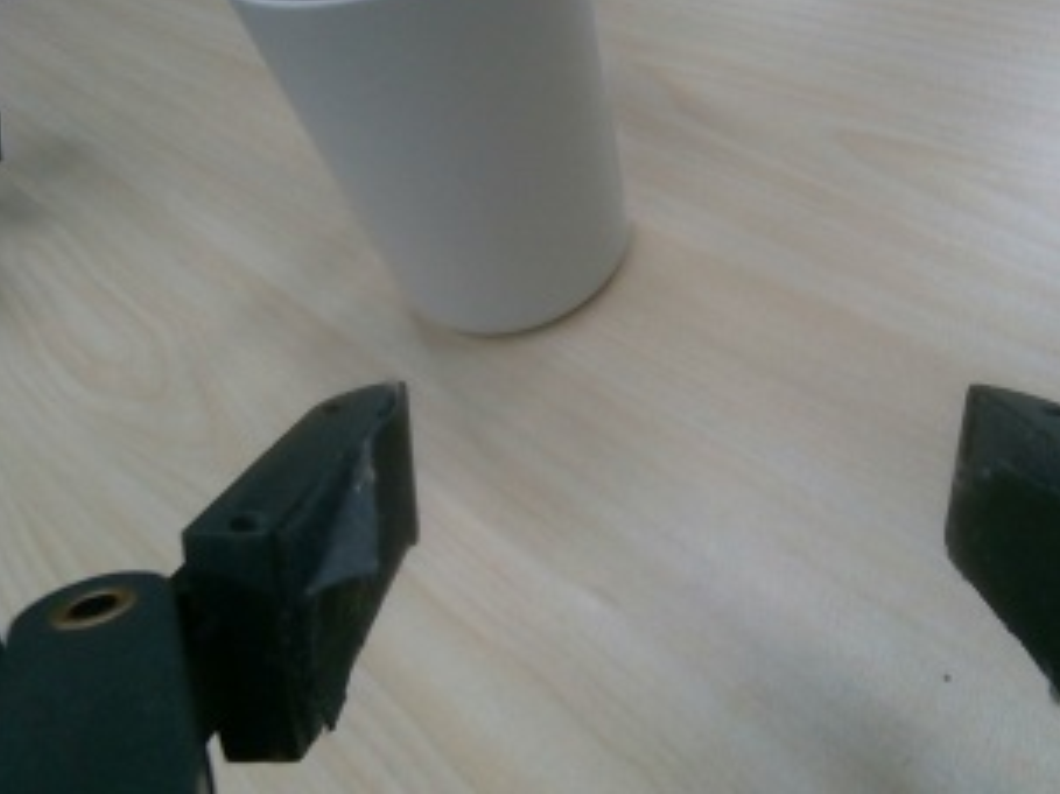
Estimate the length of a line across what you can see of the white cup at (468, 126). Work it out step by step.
Real span ≈ 6.6 cm
Edges: (320, 152), (606, 102)
Apparent span = √((606 - 320)² + (152 - 102)²) = 290 px
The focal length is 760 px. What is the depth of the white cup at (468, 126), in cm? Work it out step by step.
Distance = focal length × real span / apparent span = 760 × 6.6 / 290 = 17.3 cm
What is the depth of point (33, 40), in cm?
41.0
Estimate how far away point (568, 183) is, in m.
0.182
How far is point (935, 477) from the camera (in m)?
0.164
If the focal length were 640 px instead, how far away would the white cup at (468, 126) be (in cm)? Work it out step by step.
Distance = focal length × real span / apparent span = 640 × 6.6 / 290 = 14.6 cm
